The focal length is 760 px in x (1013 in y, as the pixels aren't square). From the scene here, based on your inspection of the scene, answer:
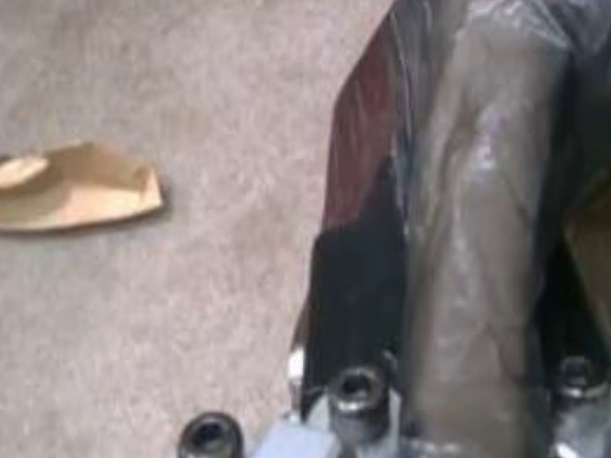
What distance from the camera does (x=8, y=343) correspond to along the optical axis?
0.665 meters

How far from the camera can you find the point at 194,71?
82.2cm

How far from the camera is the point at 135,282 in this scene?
0.682 m

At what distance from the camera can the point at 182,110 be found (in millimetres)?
791

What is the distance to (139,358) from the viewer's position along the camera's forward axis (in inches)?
25.19

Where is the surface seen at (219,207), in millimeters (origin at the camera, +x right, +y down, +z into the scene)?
(-78, -15, 717)

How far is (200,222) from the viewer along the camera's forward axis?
2.332ft

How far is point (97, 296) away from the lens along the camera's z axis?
2.231ft

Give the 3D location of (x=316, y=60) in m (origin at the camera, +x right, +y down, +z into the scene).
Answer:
(0.013, -0.133, 0.811)

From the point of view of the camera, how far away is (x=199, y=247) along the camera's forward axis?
2.281 ft

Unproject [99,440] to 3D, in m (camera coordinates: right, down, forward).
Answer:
(-0.157, 0.121, 0.606)

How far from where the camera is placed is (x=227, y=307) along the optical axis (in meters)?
0.658

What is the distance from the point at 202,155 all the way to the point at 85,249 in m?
0.128
